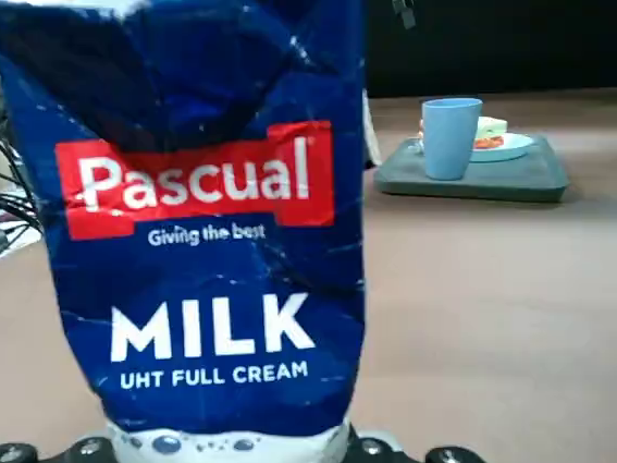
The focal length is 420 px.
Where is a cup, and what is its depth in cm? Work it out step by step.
Location: (451, 119)
Edges: (423, 139), (473, 139)
Apparent size = 473 - 423 = 50 px
True size ≈ 6.7 cm
Depth = focal length · true size / apparent size = 420 · 6.7 / 50 = 56.3 cm
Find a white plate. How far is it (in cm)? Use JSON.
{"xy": [516, 143], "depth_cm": 70.1}
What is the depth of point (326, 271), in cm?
7.7
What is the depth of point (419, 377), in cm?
27.3
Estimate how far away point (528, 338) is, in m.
0.298
